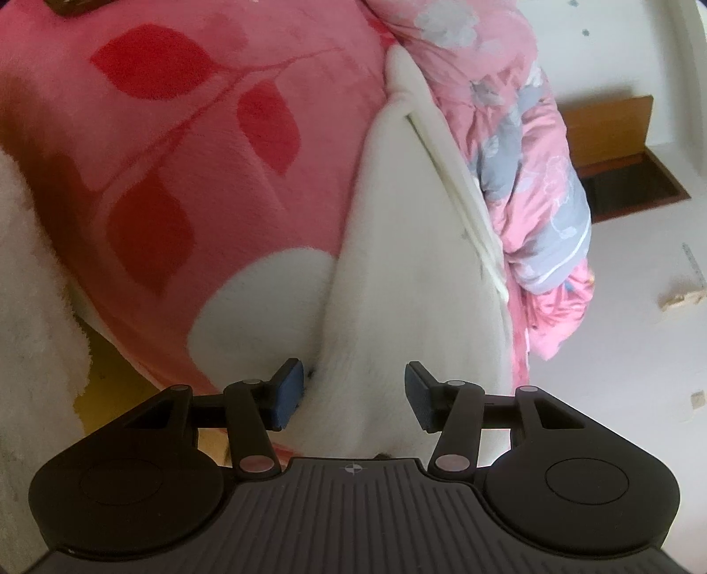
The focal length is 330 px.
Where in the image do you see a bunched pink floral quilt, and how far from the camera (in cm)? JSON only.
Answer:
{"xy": [522, 155], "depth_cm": 60.4}

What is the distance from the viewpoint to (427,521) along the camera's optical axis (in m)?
0.045

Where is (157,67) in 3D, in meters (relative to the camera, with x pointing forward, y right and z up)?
(0.090, -0.077, 0.087)

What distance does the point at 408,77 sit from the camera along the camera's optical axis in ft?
1.137

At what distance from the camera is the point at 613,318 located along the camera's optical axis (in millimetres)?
1384

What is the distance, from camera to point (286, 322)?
15.3 cm

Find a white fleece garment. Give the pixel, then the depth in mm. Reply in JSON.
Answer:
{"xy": [398, 265], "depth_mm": 209}

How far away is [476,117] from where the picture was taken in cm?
56.1

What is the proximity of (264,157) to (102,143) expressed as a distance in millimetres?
72

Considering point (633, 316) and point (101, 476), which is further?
point (633, 316)

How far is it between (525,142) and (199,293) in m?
0.710

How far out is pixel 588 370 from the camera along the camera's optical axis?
132.9cm

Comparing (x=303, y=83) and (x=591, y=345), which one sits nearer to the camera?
(x=303, y=83)

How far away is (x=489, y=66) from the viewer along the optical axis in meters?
0.436

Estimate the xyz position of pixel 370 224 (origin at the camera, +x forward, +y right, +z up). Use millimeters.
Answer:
(181, 8, 37)

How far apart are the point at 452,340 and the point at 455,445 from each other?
0.207m

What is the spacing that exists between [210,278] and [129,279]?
39 millimetres

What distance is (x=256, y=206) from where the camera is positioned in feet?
0.438

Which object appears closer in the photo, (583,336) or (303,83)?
(303,83)
